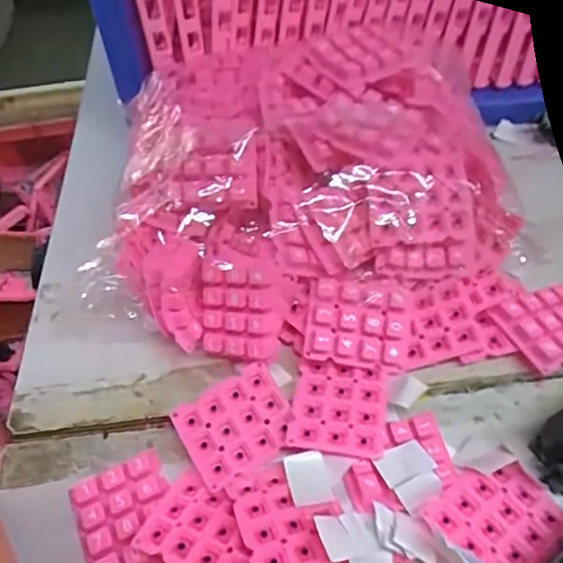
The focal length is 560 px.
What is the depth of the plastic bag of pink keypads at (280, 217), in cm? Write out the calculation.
Endpoints: (115, 220), (520, 220)
Physical size ≈ 25.4 cm
Size in pixels = 520 - 115 = 405 px
Distance = focal length · physical size / size in pixels = 560 · 25.4 / 405 = 35.1 cm
